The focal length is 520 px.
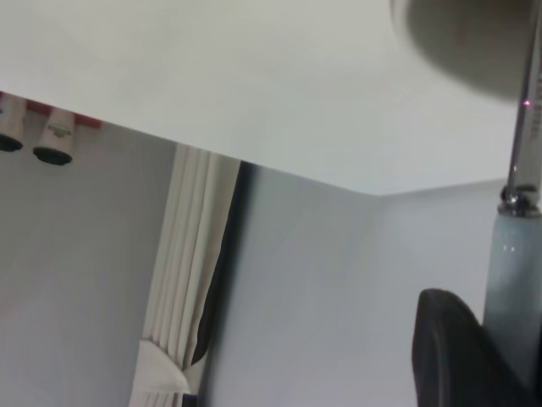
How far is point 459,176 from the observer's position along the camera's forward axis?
0.541 meters

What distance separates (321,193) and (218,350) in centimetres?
46.4

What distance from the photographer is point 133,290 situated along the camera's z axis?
1.322m

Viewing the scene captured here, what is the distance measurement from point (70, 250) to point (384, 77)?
1.116 m

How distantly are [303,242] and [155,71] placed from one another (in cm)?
52.2

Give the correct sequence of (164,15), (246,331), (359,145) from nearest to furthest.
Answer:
(164,15) < (359,145) < (246,331)

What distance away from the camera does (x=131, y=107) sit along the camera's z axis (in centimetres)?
50.2

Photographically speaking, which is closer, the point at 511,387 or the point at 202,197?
the point at 511,387

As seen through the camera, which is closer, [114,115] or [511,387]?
[511,387]

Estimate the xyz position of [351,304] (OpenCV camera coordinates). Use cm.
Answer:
(10.1, 12.9, 70.5)

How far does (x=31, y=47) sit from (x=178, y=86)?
4.45 inches

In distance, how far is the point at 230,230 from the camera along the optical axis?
4.043 feet

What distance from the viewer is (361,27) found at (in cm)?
29.5

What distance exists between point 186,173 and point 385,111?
0.860m

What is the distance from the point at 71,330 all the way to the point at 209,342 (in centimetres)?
35.2

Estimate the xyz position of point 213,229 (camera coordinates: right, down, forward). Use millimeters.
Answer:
(-144, 45, 1183)

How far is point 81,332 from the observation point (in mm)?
1266

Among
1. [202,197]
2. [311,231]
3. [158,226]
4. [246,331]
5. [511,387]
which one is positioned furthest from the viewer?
[158,226]

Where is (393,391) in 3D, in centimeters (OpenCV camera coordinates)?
(13.0, 20.3, 58.3)

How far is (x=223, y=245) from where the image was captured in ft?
3.979

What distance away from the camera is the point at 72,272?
1279 millimetres

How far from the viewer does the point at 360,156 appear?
0.532 metres

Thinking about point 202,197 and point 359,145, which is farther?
point 202,197
